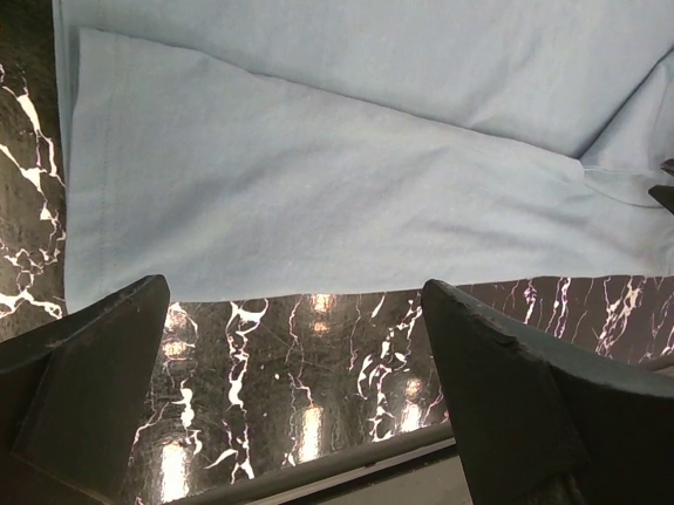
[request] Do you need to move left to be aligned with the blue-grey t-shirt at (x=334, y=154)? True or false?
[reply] False.
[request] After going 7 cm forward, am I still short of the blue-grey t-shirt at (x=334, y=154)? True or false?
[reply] True.
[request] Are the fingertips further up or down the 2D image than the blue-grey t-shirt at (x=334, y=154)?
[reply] Down.
